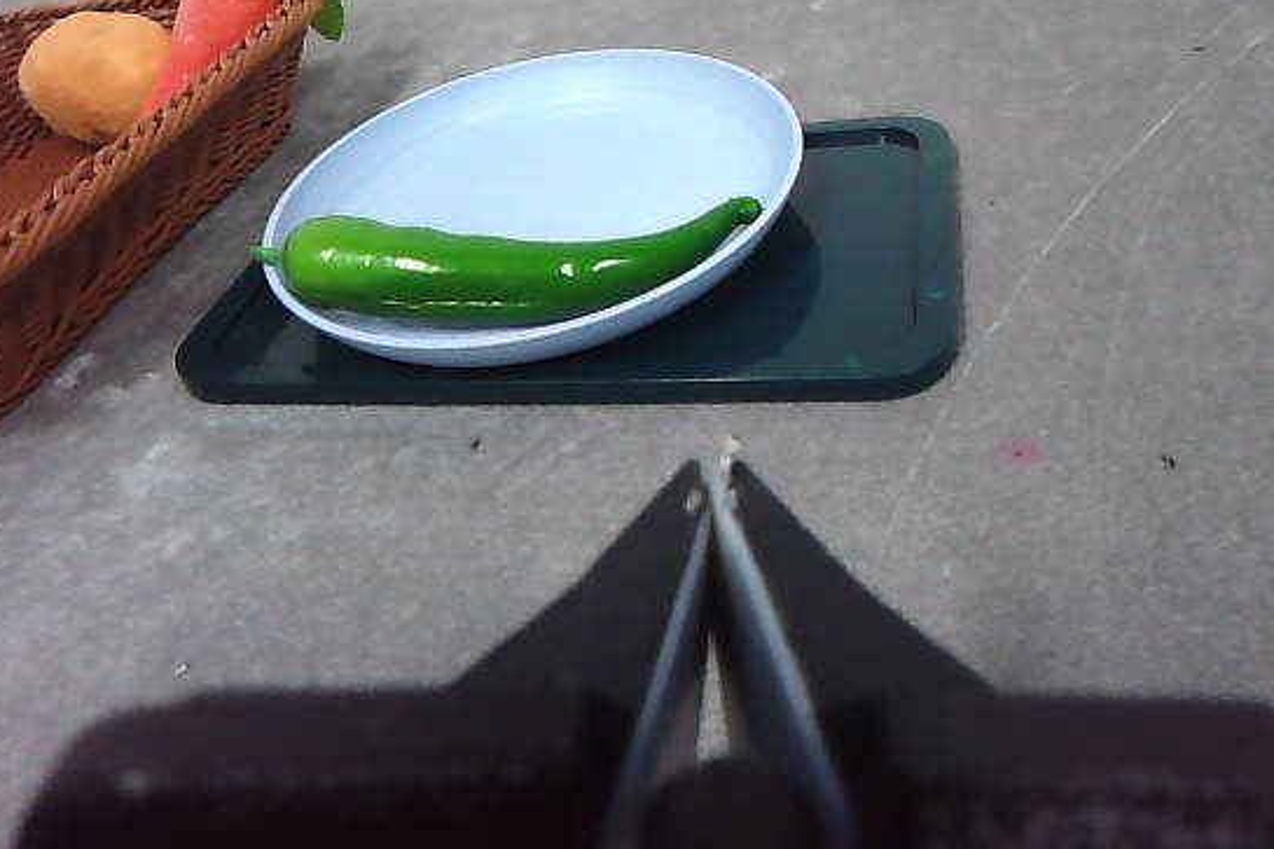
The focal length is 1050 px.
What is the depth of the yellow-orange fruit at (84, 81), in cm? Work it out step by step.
True span ≈ 6.2 cm
Edges: (63, 135), (112, 13)
Span in pixels = √((112 - 63)² + (135 - 13)²) = 131 px
Depth = focal length × true span / span in pixels = 1050 × 6.2 / 131 = 49.7 cm
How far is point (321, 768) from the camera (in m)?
0.053
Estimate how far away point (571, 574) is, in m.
0.274
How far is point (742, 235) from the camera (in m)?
0.366
